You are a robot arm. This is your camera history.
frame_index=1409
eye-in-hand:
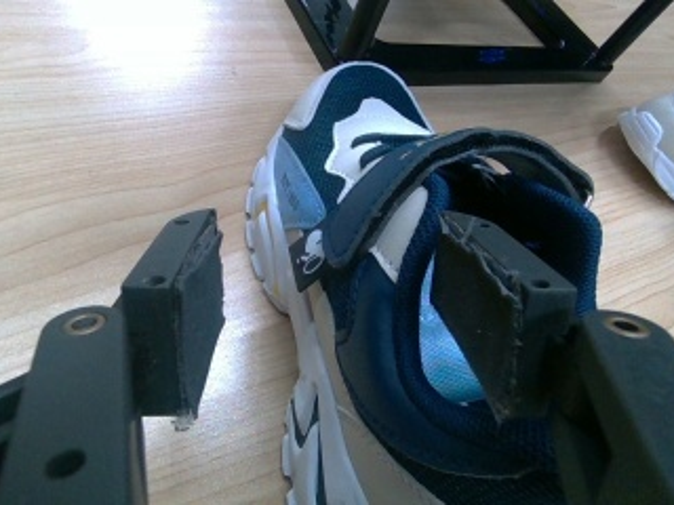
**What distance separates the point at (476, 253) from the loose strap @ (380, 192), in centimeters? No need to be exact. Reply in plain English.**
From the point at (476, 253) to the loose strap @ (380, 192) it is 3 cm.

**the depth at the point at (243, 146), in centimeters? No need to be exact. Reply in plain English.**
The distance between the lens and the point at (243, 146) is 23 cm.

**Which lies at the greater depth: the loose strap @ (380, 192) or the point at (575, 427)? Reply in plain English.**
Of the loose strap @ (380, 192) and the point at (575, 427), the camera is farther from the loose strap @ (380, 192).

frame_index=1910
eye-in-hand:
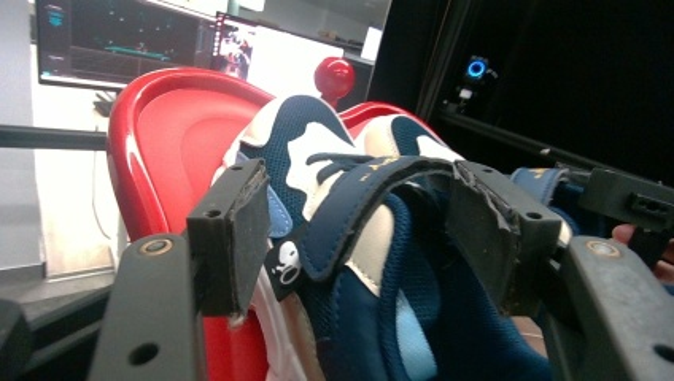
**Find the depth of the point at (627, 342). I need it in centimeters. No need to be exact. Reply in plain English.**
From the lens, the point at (627, 342) is about 5 cm away.

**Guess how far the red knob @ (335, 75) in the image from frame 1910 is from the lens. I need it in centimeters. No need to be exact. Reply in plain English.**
The estimated depth of the red knob @ (335, 75) in the image from frame 1910 from the camera is 26 cm.

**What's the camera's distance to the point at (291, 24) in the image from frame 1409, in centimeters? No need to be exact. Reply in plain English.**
The picture puts the point at (291, 24) in the image from frame 1409 at a depth of 30 cm.

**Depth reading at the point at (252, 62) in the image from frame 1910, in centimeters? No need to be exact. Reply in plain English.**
From where the picture was taken, the point at (252, 62) in the image from frame 1910 is about 165 cm away.

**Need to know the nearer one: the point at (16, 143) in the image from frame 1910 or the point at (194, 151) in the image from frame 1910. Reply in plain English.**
Measured from the camera, the closer of the point at (16, 143) in the image from frame 1910 and the point at (194, 151) in the image from frame 1910 is the point at (194, 151) in the image from frame 1910.

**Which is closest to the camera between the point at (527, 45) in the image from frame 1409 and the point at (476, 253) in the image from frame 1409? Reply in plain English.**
Comparing the point at (527, 45) in the image from frame 1409 and the point at (476, 253) in the image from frame 1409, the smaller distance from the camera belongs to the point at (476, 253) in the image from frame 1409.

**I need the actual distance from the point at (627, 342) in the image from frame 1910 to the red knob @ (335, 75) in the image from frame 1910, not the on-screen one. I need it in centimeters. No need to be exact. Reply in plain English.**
The distance from the point at (627, 342) in the image from frame 1910 to the red knob @ (335, 75) in the image from frame 1910 is 24 cm.

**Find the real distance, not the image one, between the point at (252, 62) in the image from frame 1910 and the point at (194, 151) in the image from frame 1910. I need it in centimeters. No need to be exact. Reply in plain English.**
The estimated distance from the point at (194, 151) in the image from frame 1910 to the point at (252, 62) in the image from frame 1910 is 159 cm.

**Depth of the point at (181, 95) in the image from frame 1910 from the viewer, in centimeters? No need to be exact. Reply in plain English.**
From where the picture was taken, the point at (181, 95) in the image from frame 1910 is about 22 cm away.

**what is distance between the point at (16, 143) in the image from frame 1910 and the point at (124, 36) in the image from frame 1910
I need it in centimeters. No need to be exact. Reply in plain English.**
The point at (124, 36) in the image from frame 1910 lies at a distance from the point at (16, 143) in the image from frame 1910 of about 70 cm.

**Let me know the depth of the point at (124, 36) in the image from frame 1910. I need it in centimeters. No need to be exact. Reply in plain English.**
The camera sees the point at (124, 36) in the image from frame 1910 at a depth of 125 cm.

